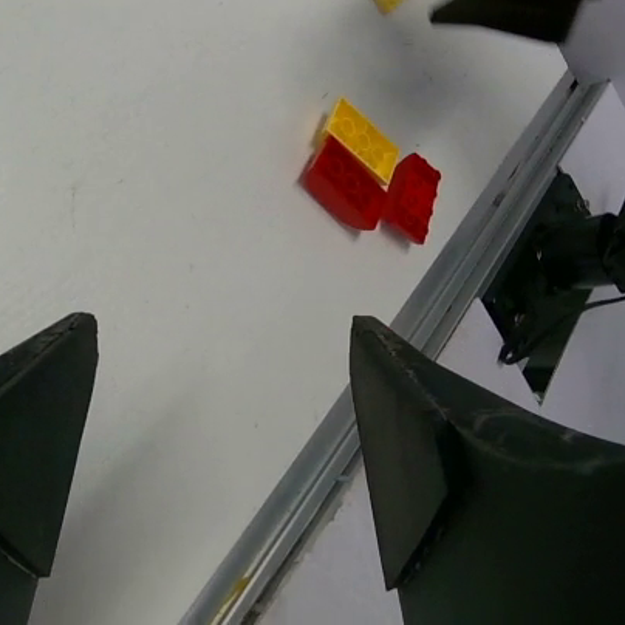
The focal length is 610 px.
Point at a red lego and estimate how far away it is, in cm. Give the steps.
Location: (338, 180)
Endpoints: (314, 157), (378, 221)
Apparent size = √((378 − 314)² + (221 − 157)²) = 91 px
True size ≈ 6.3 cm
Depth = focal length × true size / apparent size = 610 × 6.3 / 91 = 42.2 cm
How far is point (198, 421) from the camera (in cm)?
34.2
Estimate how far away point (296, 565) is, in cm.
35.9
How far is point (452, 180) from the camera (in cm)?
50.9
